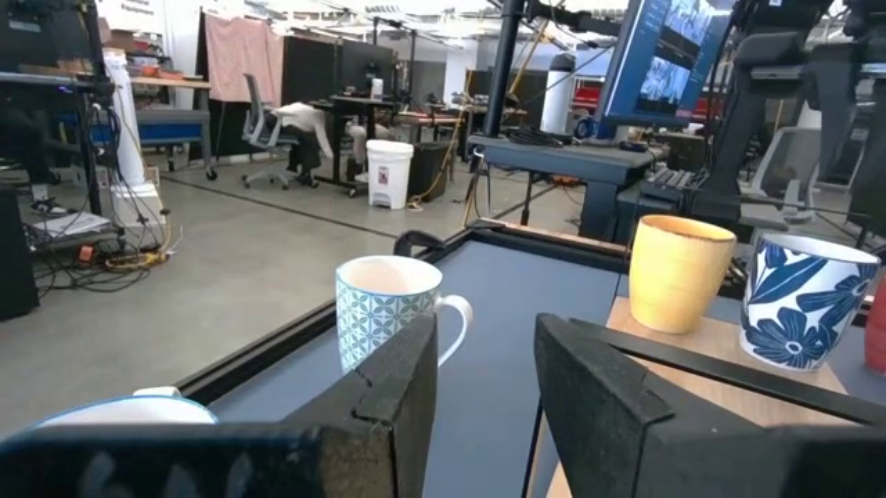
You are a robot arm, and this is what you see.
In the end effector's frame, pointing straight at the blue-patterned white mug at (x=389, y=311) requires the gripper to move down.
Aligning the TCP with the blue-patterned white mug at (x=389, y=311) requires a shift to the left.
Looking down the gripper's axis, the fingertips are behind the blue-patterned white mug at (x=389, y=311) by 19 cm.
